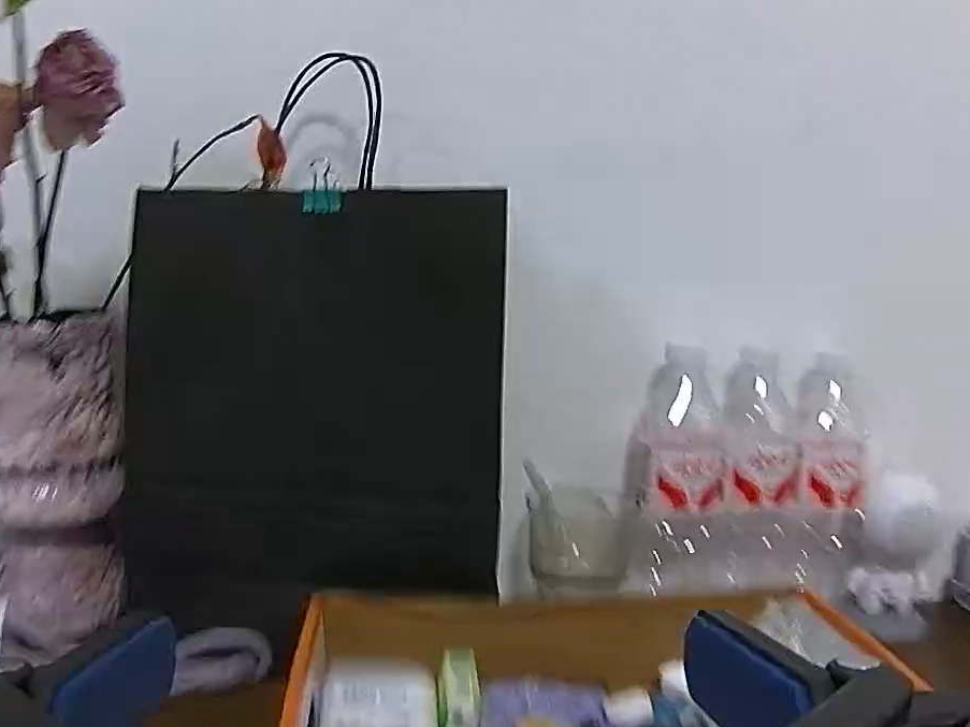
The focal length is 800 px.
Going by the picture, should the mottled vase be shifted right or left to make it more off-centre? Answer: left
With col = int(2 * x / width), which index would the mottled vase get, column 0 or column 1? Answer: column 0
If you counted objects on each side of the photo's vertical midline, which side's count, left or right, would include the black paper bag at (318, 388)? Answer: left
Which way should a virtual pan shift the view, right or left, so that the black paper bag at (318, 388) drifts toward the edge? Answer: right
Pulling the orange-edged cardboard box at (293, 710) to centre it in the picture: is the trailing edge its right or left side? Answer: left
